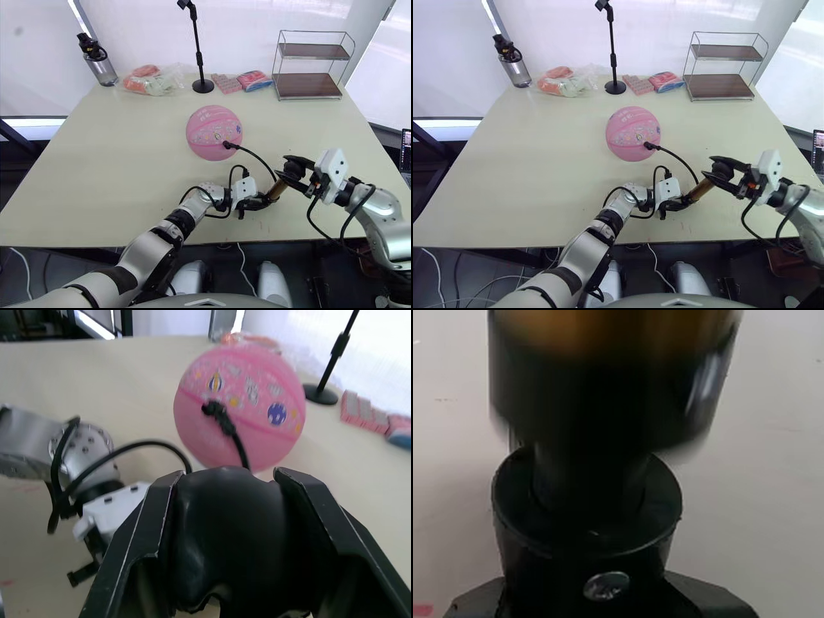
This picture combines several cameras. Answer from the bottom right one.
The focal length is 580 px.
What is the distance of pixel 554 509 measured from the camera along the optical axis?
0.079 metres

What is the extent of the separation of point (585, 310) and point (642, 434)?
0.050 ft

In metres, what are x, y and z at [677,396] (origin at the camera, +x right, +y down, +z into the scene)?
(0.006, -0.007, 0.065)

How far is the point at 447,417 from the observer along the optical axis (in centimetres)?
13.1

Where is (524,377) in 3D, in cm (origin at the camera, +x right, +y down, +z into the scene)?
(-1.0, -0.9, 6.4)

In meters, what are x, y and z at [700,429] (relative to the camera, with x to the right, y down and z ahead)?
(0.009, -0.004, 0.071)

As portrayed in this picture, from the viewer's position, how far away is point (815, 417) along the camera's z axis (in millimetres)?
148

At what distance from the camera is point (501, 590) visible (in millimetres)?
86

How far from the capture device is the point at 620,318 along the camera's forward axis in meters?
0.059

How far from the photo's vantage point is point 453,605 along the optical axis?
8.0 cm

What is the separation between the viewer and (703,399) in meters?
0.068

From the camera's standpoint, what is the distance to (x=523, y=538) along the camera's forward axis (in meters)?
0.078

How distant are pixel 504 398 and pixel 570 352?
0.012 m

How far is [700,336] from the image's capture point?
6.3cm

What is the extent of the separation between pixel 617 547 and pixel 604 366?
27 mm
